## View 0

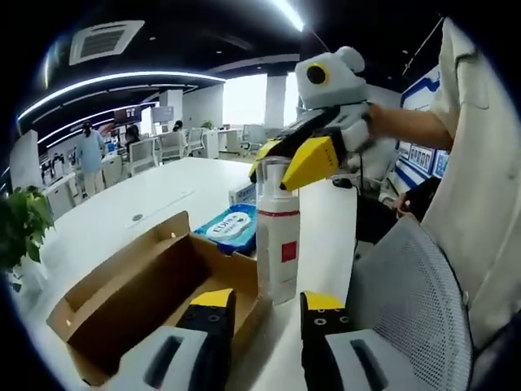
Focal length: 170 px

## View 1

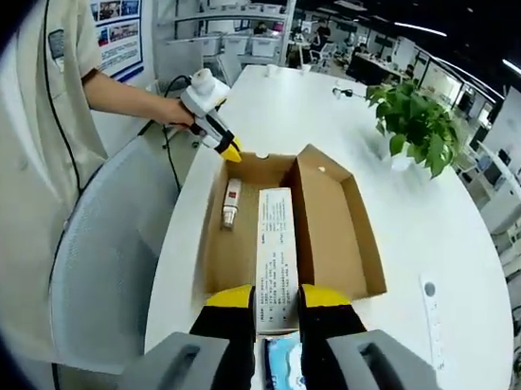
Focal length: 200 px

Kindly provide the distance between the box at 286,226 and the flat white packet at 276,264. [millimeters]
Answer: 29 mm
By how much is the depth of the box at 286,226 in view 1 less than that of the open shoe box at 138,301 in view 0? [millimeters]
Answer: 24 mm
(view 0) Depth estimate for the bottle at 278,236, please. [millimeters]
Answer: 119 mm
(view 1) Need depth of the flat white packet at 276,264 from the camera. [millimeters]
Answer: 123 mm
